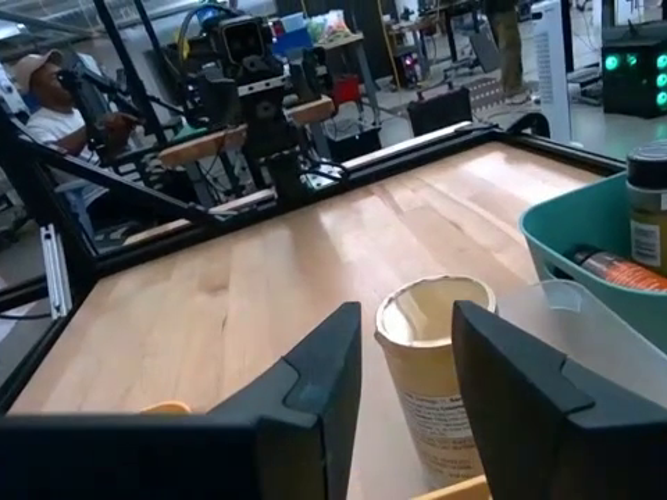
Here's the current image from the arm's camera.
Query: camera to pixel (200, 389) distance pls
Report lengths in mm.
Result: 458 mm
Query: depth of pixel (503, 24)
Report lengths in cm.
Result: 404.0 cm
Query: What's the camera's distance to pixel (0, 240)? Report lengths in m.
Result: 4.607 m
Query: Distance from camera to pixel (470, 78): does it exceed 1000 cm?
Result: No
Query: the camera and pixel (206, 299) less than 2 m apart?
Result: Yes
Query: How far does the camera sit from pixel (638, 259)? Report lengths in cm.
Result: 33.5 cm
